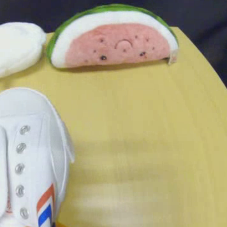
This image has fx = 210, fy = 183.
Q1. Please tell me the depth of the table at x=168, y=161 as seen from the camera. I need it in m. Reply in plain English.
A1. The distance between the lens and the table at x=168, y=161 is 0.338 m.

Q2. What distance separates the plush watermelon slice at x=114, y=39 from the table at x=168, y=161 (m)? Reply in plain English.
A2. The straight-line distance between the plush watermelon slice at x=114, y=39 and the table at x=168, y=161 is 0.274 m.

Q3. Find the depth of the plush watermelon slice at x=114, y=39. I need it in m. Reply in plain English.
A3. From where the picture was taken, the plush watermelon slice at x=114, y=39 is about 0.384 m away.

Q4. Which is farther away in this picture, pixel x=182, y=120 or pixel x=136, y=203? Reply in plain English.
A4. As for pixel x=182, y=120 and pixel x=136, y=203, the farther away is pixel x=182, y=120.

